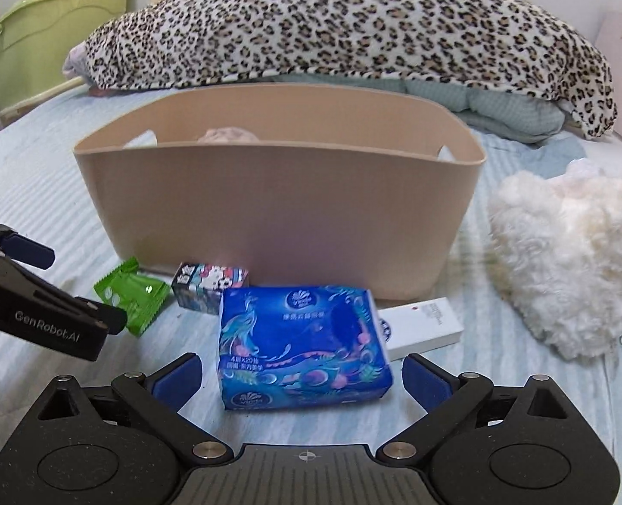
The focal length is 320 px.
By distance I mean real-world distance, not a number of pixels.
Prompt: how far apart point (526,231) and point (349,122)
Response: 20.9 cm

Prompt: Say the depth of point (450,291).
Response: 23.7 cm

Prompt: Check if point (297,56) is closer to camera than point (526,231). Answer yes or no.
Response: no

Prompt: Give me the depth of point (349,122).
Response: 32.2 cm

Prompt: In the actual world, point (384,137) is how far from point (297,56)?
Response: 41.3 cm

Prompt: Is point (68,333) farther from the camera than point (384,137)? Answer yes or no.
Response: no

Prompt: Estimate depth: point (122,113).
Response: 59.5 cm

